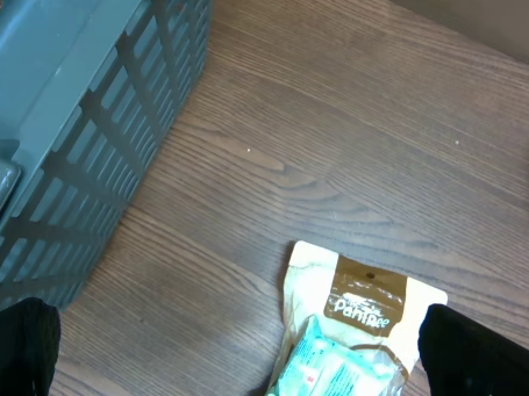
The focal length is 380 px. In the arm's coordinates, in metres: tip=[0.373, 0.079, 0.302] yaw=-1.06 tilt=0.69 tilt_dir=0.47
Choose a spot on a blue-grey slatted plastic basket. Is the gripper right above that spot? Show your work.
Blue-grey slatted plastic basket: pixel (30, 72)
Going straight down, the gripper lands at: (224, 287)
Gap right in the picture ≈ -0.224 m
Gap up in the picture ≈ 0.234 m
Picture right, in the arm's axes = (cos(yaw), sin(yaw)) = (cos(-1.06), sin(-1.06)) = (0.489, -0.872)
Picture up, in the arm's axes = (-sin(yaw), cos(yaw)) = (0.872, 0.489)
Move = gap right × picture right + gap up × picture up = -0.224 × (0.489, -0.872) + 0.234 × (0.872, 0.489) = (0.095, 0.310) m
Goal = tip + move = (0.373, 0.079) + (0.095, 0.310) = (0.468, 0.389) m
Length of the move = √(0.095² + 0.310²) = 0.324 m
Lined up (within 0.02 m)? 0.324 ≥ 0.02, so no
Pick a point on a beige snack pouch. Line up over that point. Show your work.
Beige snack pouch: pixel (366, 302)
Going straight down, the gripper lands at: (224, 287)
Gap right in the picture ≈ 0.134 m
Gap up in the picture ≈ -0.012 m
Picture right, in the arm's axes = (cos(yaw), sin(yaw)) = (cos(-1.06), sin(-1.06)) = (0.489, -0.872)
Picture up, in the arm's axes = (-sin(yaw), cos(yaw)) = (0.872, 0.489)
Move = gap right × picture right + gap up × picture up = 0.134 × (0.489, -0.872) + (-0.012) × (0.872, 0.489) = (0.055, -0.123) m
Goal = tip + move = (0.373, 0.079) + (0.055, -0.123) = (0.428, -0.044) m
Length of the move = √(0.055² + (-0.123)²) = 0.135 m
Lined up before the move (within 0.02 m)? 0.135 ≥ 0.02, so no
